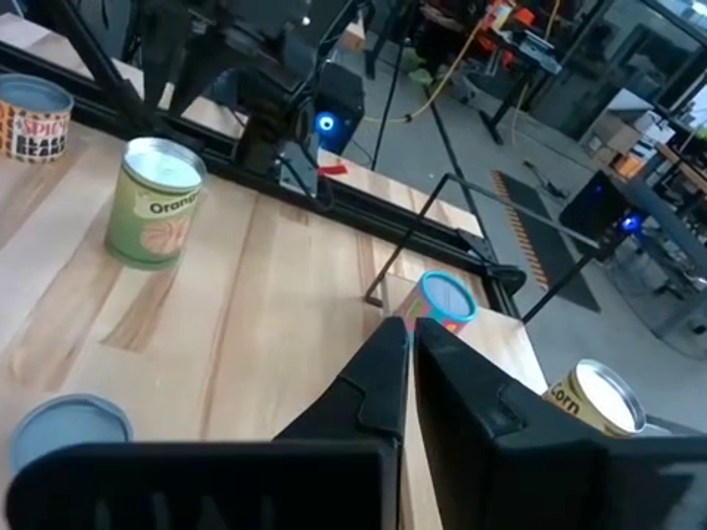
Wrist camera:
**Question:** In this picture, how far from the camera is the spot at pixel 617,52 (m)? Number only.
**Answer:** 4.28

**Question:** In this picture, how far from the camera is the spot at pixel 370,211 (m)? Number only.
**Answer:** 0.69

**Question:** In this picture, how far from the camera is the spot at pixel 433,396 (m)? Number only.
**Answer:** 0.08

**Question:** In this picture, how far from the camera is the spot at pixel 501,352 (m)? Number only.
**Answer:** 0.53

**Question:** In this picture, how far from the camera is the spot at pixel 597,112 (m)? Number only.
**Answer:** 4.63

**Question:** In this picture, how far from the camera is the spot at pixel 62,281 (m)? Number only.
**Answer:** 0.40

